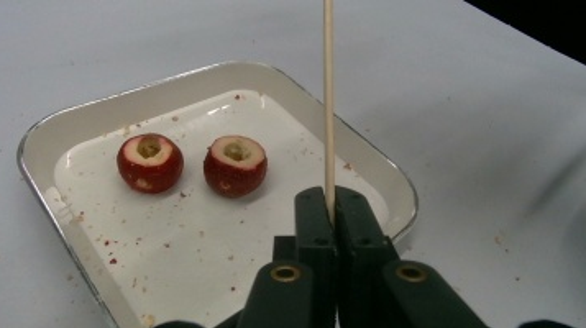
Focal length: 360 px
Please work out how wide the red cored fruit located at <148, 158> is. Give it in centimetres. 2.9 cm.
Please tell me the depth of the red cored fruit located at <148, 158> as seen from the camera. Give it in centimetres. 16.7 cm.
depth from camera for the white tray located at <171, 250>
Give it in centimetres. 15.6 cm.
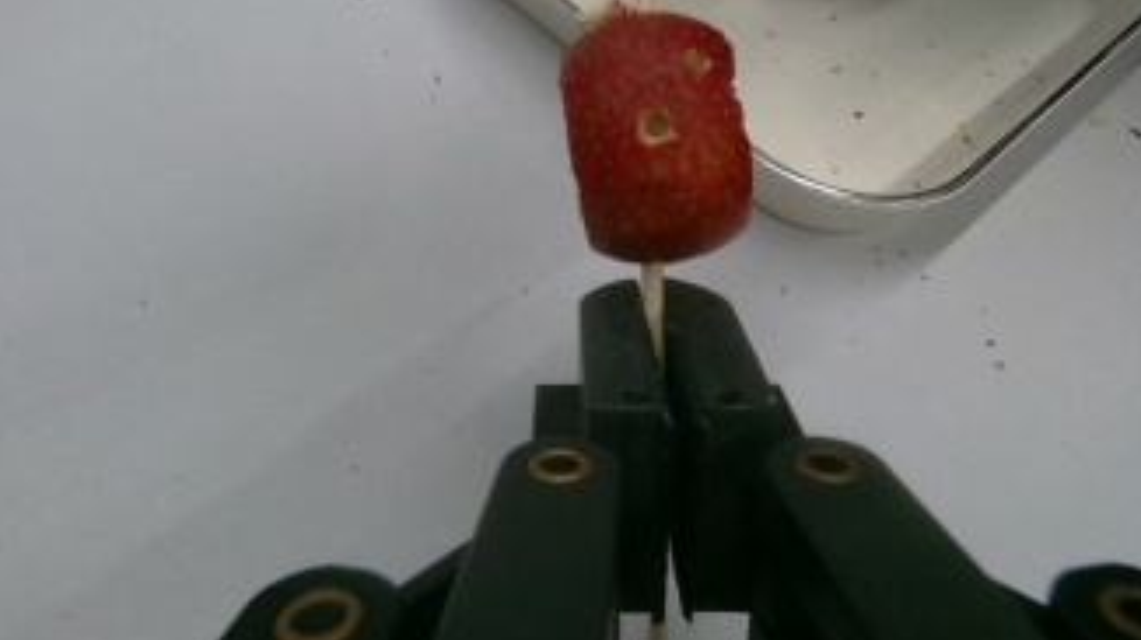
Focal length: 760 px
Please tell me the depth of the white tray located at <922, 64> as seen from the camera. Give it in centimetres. 18.6 cm.
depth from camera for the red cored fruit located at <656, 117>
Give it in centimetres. 8.2 cm.
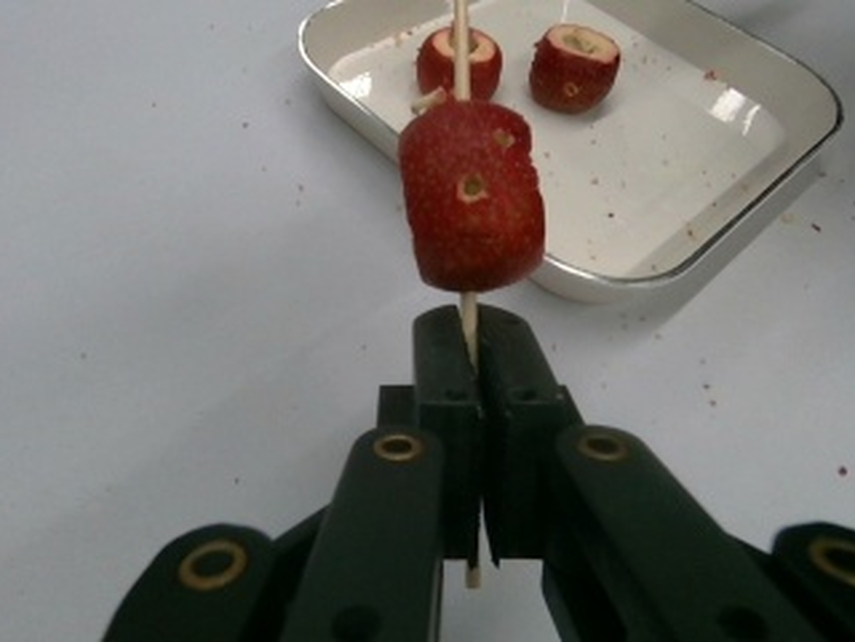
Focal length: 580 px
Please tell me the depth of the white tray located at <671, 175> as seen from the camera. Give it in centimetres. 19.5 cm.
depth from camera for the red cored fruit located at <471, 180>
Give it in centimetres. 8.2 cm.
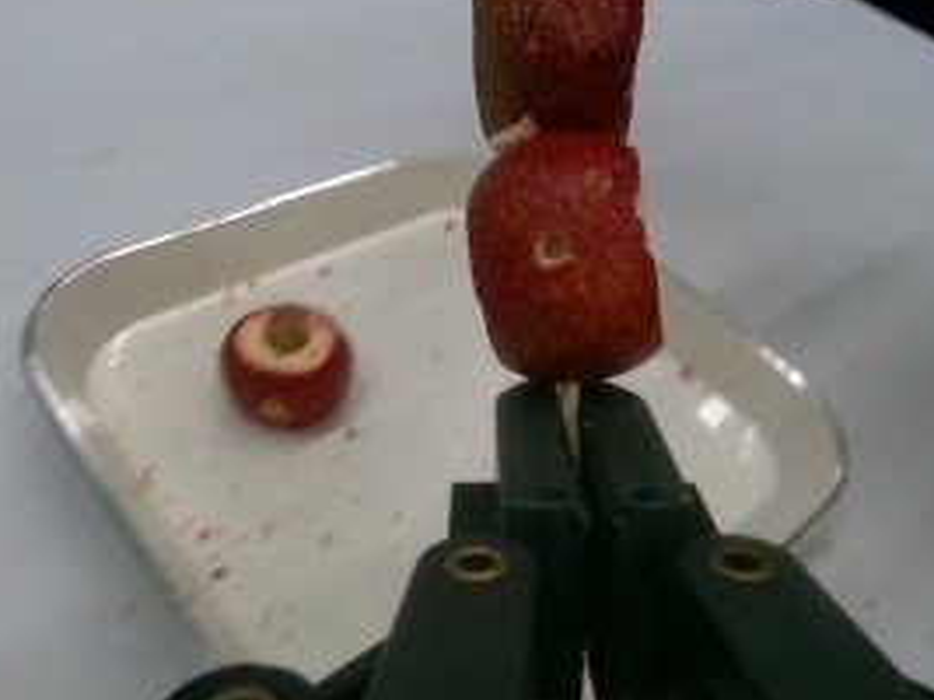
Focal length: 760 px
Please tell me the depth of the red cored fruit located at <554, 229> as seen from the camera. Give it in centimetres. 8.5 cm.
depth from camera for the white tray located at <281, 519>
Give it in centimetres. 16.1 cm.
